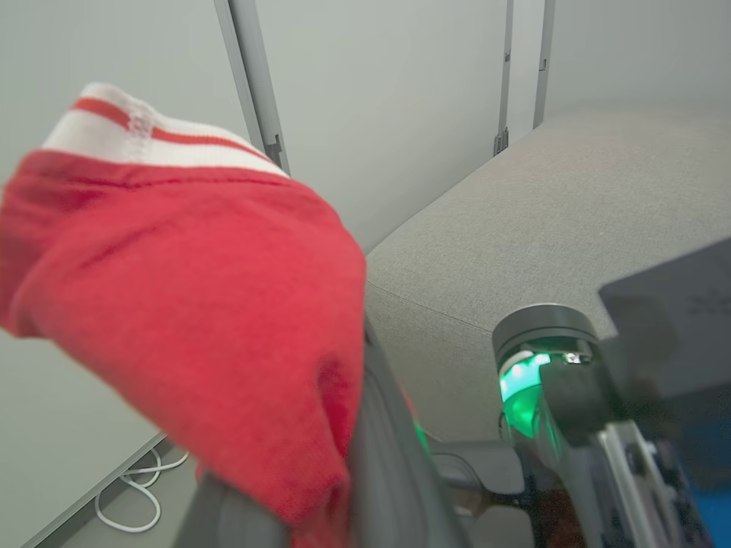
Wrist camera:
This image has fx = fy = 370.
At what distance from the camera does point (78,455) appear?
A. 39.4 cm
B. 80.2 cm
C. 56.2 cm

C.

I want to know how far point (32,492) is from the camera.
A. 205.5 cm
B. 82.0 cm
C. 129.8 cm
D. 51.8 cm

D.

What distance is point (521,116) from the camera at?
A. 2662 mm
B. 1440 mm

B.

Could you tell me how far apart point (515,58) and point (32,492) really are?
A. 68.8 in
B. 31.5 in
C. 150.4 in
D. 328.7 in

A.

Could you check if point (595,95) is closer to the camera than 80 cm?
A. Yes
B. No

B.

